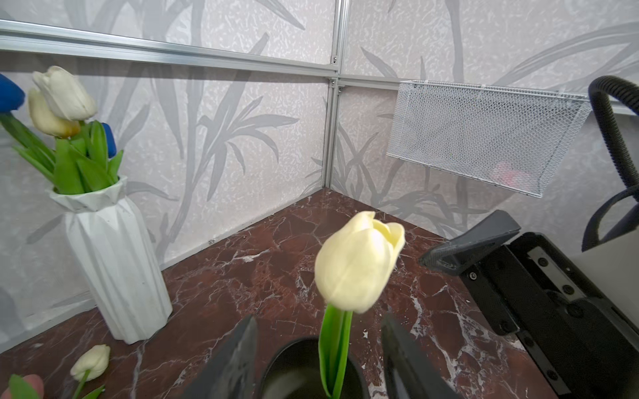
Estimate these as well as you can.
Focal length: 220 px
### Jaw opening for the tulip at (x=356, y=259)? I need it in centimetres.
3.1 centimetres

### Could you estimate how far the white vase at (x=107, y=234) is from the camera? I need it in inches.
10.8 inches

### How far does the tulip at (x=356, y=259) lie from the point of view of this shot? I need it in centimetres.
9.2 centimetres

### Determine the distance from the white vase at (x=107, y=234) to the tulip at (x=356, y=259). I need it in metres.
0.330 metres

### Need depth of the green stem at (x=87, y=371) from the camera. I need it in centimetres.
29.8 centimetres

